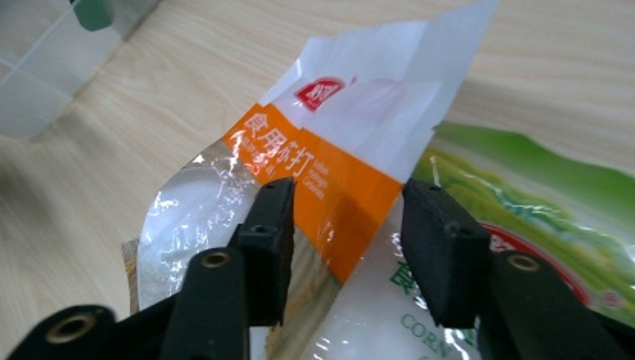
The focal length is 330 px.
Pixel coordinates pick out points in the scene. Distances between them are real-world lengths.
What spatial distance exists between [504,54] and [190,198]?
0.190 m

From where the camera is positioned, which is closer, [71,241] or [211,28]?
[71,241]

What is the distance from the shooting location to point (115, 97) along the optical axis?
0.298 meters

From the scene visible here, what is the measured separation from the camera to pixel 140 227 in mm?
228

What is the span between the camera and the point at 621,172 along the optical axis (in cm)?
14.4

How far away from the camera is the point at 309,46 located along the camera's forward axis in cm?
22.4

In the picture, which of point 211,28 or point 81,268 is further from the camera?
point 211,28

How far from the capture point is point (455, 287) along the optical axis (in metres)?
0.072

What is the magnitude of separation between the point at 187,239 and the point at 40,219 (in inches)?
7.54

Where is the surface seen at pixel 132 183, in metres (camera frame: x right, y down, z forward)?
(-0.139, 0.002, 0.248)

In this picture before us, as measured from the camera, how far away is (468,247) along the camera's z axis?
6.9 cm

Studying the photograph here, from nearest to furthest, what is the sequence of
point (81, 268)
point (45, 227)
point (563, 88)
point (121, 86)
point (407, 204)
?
point (407, 204)
point (563, 88)
point (81, 268)
point (45, 227)
point (121, 86)

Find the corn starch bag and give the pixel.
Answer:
(530, 202)

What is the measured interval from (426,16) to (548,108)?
0.321 ft

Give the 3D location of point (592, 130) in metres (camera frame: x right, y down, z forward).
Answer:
(0.131, -0.023, 0.157)

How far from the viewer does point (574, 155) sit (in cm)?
15.6

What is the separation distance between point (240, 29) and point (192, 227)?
0.609 feet

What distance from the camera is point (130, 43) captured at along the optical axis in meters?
0.326
